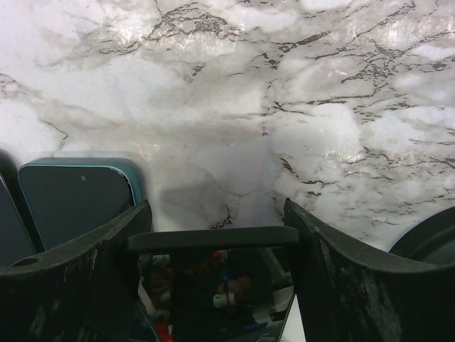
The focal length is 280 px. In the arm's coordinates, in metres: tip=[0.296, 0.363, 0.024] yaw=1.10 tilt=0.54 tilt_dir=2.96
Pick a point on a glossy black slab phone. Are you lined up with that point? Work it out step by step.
Glossy black slab phone: pixel (214, 288)
Spot straight below the gripper: (218, 209)
Offset right in the picture ~ 0.007 m
Offset up in the picture ~ -0.012 m
Picture right, in the arm's axes = (cos(yaw), sin(yaw)) = (cos(1.10), sin(1.10)) = (0.454, 0.891)
Picture up, in the arm's axes = (-sin(yaw), cos(yaw)) = (-0.891, 0.454)
Move = offset right * picture right + offset up * picture up = 0.007 * (0.454, 0.891) + (-0.012) * (-0.891, 0.454) = (0.014, 0.001) m
New position = tip + move = (0.296, 0.363) + (0.014, 0.001) = (0.310, 0.364) m
Distance to move = sqrt(0.014**2 + 0.001**2) = 0.014 m
Lined up (within 0.02 m)? 0.014 < 0.02, so yes
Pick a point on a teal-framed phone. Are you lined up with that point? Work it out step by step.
Teal-framed phone: pixel (72, 196)
Spot straight below the gripper: (218, 209)
Offset right in the picture ~ -0.082 m
Offset up in the picture ~ 0.004 m
Picture right, in the arm's axes = (cos(yaw), sin(yaw)) = (cos(1.10), sin(1.10)) = (0.454, 0.891)
Picture up, in the arm's axes = (-sin(yaw), cos(yaw)) = (-0.891, 0.454)
Move = offset right * picture right + offset up * picture up = -0.082 * (0.454, 0.891) + 0.004 * (-0.891, 0.454) = (-0.041, -0.071) m
New position = tip + move = (0.296, 0.363) + (-0.041, -0.071) = (0.255, 0.292) m
Distance to move = sqrt((-0.041)**2 + (-0.071)**2) = 0.082 m
Lined up (within 0.02 m)? 0.082 >= 0.02, so no
